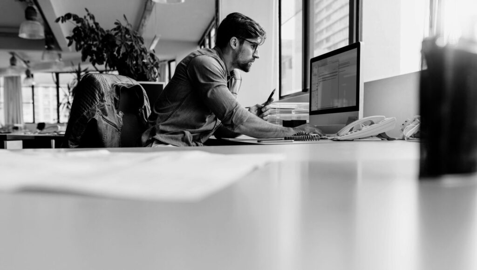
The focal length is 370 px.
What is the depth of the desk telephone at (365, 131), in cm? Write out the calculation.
Edges: (336, 133), (395, 122)
True size parallel to the image plane ≈ 24.7 cm
Apparent size = √((395 - 336)² + (133 - 122)²) = 60 px
Distance from the camera = focal length · true size / apparent size = 370 · 24.7 / 60 = 152.3 cm
